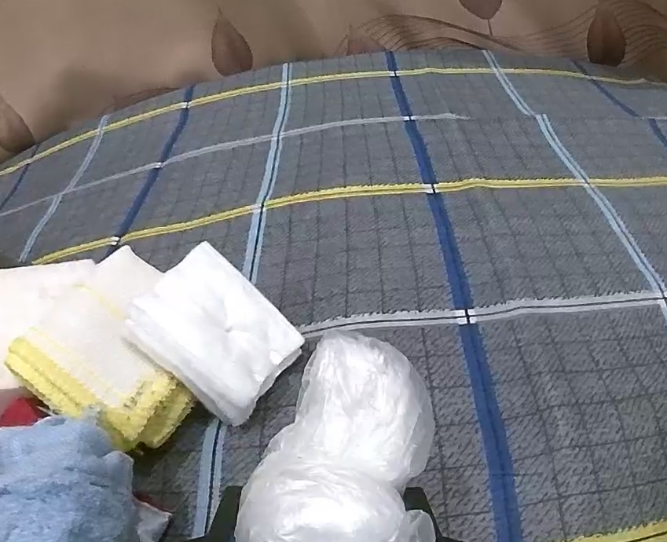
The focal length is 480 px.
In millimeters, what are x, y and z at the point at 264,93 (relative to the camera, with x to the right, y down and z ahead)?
(-66, -178, 454)

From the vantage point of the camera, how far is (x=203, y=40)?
47.2 centimetres

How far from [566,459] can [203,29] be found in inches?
19.92

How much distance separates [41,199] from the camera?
0.407 m

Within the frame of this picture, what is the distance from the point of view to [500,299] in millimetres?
210

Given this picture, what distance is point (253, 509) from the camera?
0.293ft

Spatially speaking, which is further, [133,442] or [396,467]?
[133,442]

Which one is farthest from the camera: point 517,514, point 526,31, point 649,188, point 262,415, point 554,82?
point 526,31

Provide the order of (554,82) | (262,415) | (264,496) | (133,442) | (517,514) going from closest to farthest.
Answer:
(264,496)
(517,514)
(133,442)
(262,415)
(554,82)

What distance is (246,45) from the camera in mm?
476

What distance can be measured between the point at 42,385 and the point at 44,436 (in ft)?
0.101

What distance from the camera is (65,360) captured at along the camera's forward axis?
15.7 centimetres

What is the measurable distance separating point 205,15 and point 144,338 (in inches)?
16.45

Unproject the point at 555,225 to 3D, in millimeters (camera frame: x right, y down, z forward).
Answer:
(122, -30, 249)

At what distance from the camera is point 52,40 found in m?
0.438

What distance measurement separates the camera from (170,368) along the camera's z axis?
0.547 ft

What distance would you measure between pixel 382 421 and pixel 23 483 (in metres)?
0.106

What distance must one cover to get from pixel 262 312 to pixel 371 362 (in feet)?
0.295

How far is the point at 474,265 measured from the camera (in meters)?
0.230

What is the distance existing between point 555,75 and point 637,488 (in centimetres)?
42.6

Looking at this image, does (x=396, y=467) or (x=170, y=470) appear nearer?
(x=396, y=467)

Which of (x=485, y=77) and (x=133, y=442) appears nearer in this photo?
(x=133, y=442)

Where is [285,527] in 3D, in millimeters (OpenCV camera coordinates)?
(-9, 49, 84)
